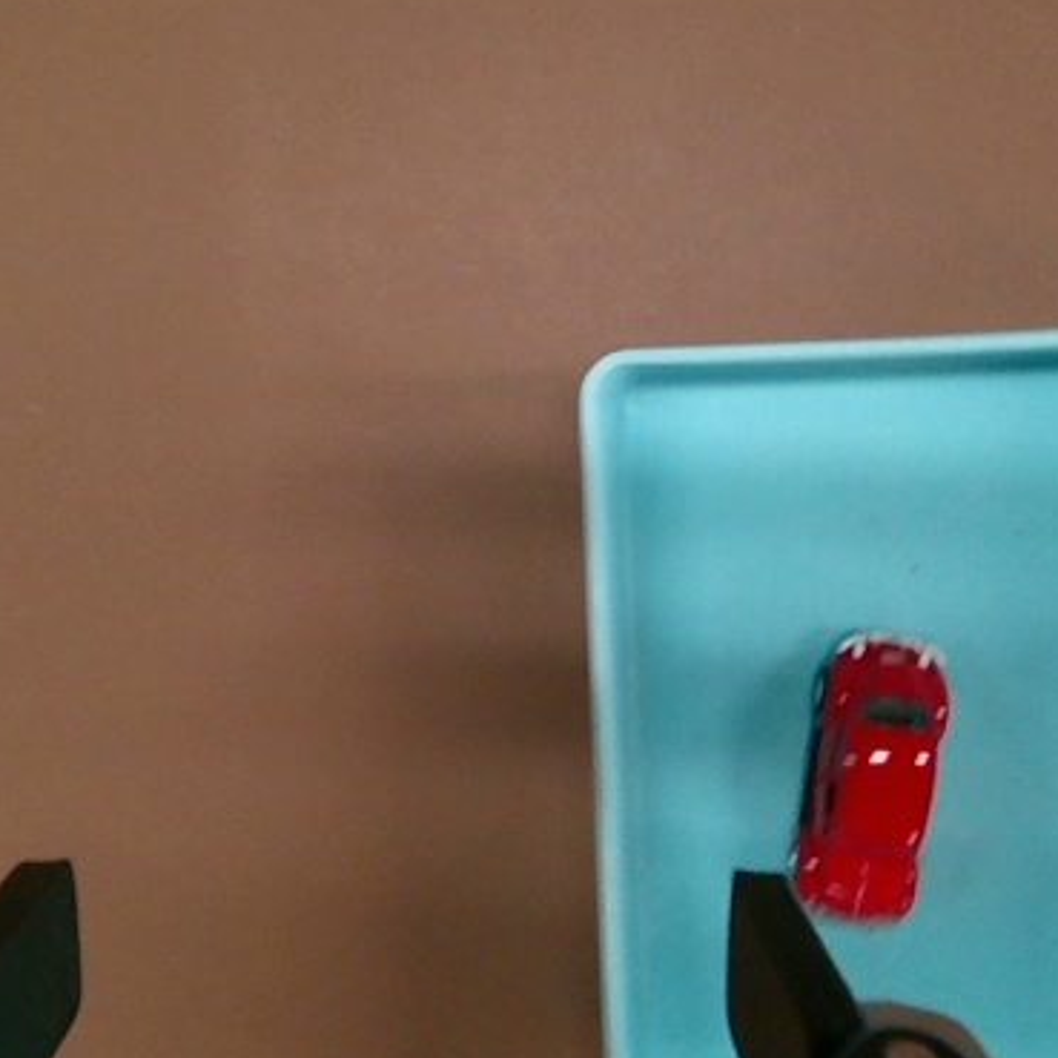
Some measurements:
<question>what length is the car seen at [878, 781]
(Unit: metres) Just the number.</question>
<answer>0.107</answer>
<question>Hey, how wide's the car seen at [878, 781]? (Unit: metres) Just the number.</question>
<answer>0.045</answer>
<question>From the car seen at [878, 781], how far is the box seen at [600, 666]? (Unit: metres) Just the number.</question>
<answer>0.129</answer>
<question>Estimate the camera's range to the box seen at [600, 666]. (Unit: metres) Just the number.</question>
<answer>0.343</answer>
